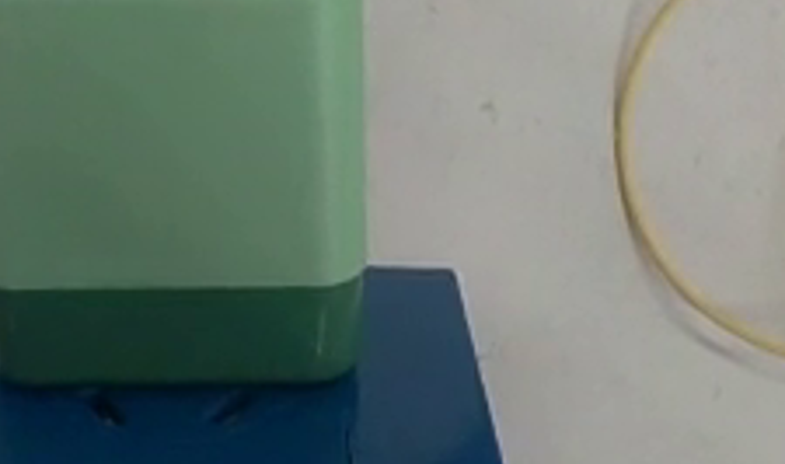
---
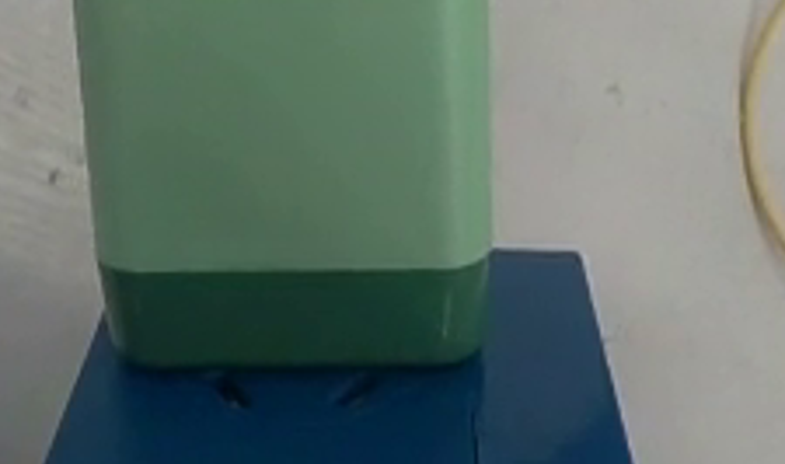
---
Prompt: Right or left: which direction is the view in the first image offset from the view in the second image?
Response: right

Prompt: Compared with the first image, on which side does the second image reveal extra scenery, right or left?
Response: left

